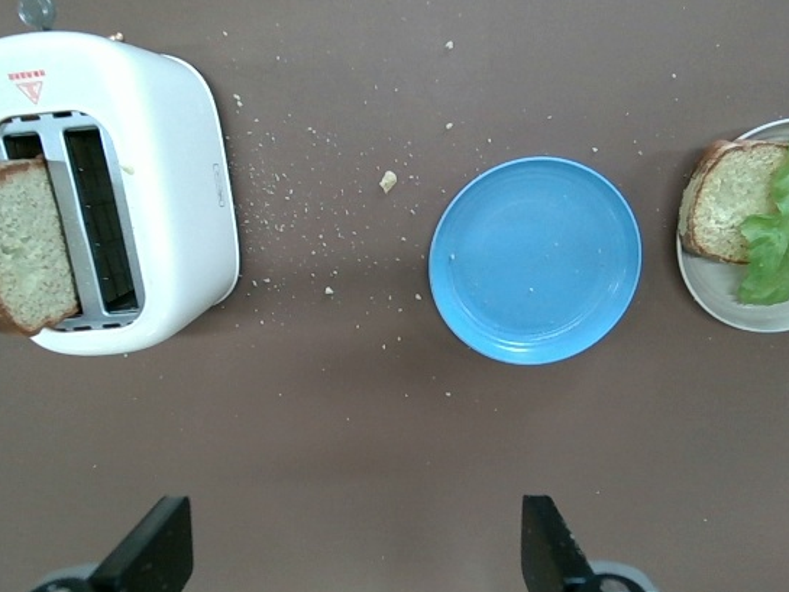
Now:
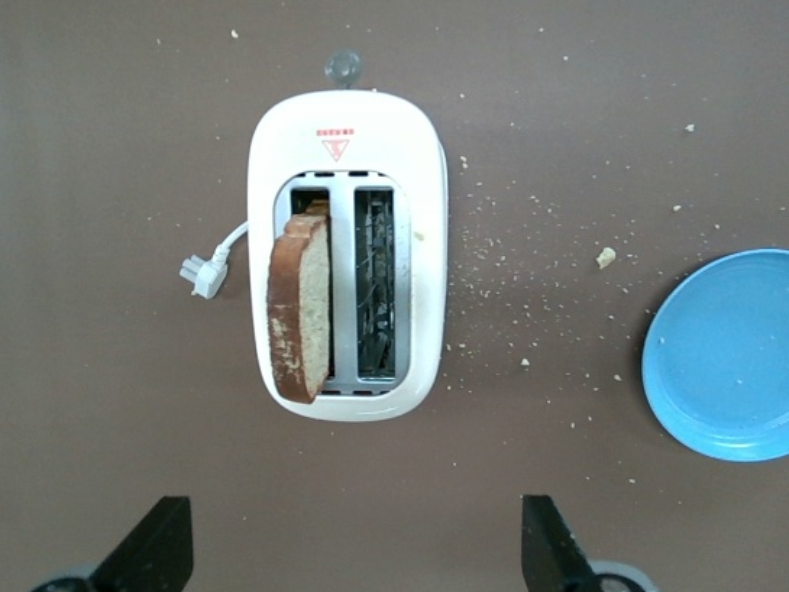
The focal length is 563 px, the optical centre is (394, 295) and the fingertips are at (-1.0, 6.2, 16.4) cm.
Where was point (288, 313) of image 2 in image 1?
out of view
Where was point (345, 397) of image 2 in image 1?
[93, 331]
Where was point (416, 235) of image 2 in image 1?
[125, 169]
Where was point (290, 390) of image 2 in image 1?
out of view
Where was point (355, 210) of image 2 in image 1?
[69, 151]
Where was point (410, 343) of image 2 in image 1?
[141, 273]
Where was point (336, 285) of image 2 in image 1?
[66, 226]
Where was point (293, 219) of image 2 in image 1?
out of view
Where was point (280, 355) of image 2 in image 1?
out of view
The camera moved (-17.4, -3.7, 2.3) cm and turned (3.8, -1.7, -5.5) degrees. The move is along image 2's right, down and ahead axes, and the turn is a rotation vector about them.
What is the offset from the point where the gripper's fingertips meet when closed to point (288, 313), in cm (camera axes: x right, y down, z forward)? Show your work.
In image 1: out of view, so can't triangulate
Depth ≈ 30.1 cm
Right of the camera = (x - centre x) * depth / focal length = (288 - 394) * 30.1 / 563 = -5.7 cm
Down from the camera = (y - centre y) * depth / focal length = (313 - 295) * 30.1 / 563 = 1.0 cm
From the fingertips = (right, down, depth) - fingertips = (-5.7, 1.0, 30.1) - (-1.0, 6.2, 16.4) = (-4.7, -5.2, 13.7) cm
Is that point where the fingertips would close? no
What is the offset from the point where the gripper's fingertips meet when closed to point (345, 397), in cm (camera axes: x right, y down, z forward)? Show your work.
In image 1: (93, 331)
Lens distortion: small
Without the rotation = (93, 331) rotated by (-3.8, 1.7, 5.5) degrees = (109, 340)
Parallax in x = 109 - 345 = -236 px
Pixels from centre = 109 - 394 = -285 px
Depth = (focal length * move right - pixels from centre * move ahead) / parallax = (563 * (-17.4) - (-285) * 2.3) / (-236) = (-9796.2 - (-655.5)) / (-236) = -9140.7 / (-236) = 38.7 cm
Right of the camera = (x - centre x) * depth / focal length = (345 - 394) * 38.7 / 563 = -3.4 cm
Down from the camera = (y - centre y) * depth / focal length = (397 - 295) * 38.7 / 563 = 7.0 cm
From the fingertips = (right, down, depth) - fingertips = (-3.4, 7.0, 38.7) - (-1.0, 6.2, 16.4) = (-2.4, 0.8, 22.3) cm
Is that point where the fingertips would close? no
